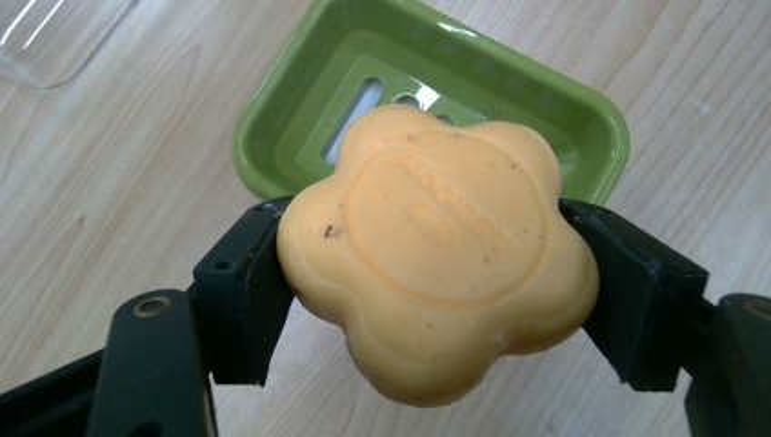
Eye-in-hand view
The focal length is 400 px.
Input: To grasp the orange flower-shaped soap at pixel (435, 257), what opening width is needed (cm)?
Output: 5.6
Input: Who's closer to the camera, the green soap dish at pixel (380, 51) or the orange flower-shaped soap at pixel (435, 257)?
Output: orange flower-shaped soap
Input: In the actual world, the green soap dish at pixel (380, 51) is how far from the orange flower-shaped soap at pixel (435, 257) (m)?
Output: 0.122
